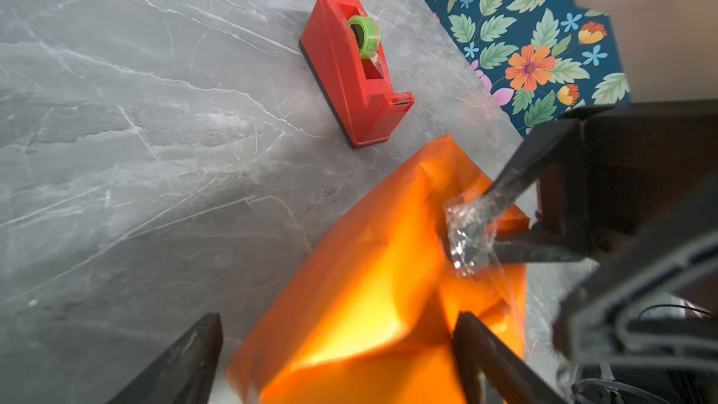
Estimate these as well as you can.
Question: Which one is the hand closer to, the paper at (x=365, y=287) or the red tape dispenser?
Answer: the paper

